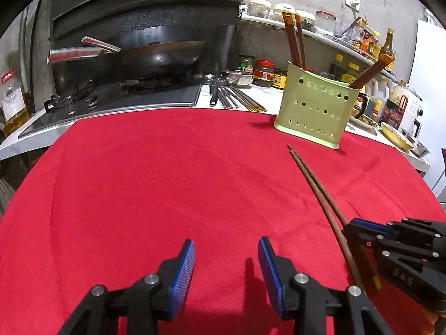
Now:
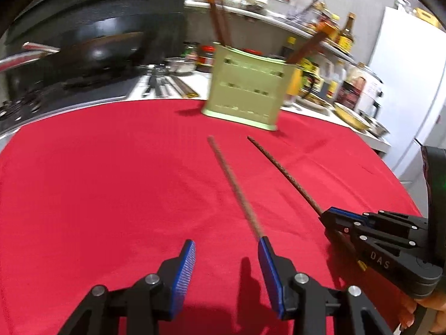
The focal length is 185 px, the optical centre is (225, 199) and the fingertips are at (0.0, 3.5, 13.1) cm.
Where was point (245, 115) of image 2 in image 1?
[312, 133]
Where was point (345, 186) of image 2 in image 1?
[397, 204]
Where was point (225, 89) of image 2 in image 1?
[297, 107]
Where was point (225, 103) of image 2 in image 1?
[296, 120]
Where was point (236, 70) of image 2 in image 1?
[308, 90]
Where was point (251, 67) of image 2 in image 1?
[321, 89]
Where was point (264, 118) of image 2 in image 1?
[330, 137]
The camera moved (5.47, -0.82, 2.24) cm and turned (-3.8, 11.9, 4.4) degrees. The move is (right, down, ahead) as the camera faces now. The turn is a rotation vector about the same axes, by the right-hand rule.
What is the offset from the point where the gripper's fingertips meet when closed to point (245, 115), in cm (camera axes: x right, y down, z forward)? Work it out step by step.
In image 1: (312, 133)
Lens distortion: too large to triangulate
Estimated depth: about 30.2 cm
Right of the camera: about 3.4 cm
Down from the camera: about -14.8 cm
From the fingertips = (right, down, depth) - fingertips = (3.4, -14.8, 30.2) - (0.0, 3.5, 13.1) = (3.4, -18.3, 17.1) cm
Would the fingertips close on that exact spot? no
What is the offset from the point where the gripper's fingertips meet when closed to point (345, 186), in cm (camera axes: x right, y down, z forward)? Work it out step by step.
In image 1: (397, 204)
Lens distortion: too large to triangulate
Estimated depth: about 25.5 cm
Right of the camera: about 19.5 cm
Down from the camera: about -2.1 cm
From the fingertips = (right, down, depth) - fingertips = (19.5, -2.1, 25.5) - (0.0, 3.5, 13.1) = (19.5, -5.6, 12.4) cm
Would the fingertips close on that exact spot? no
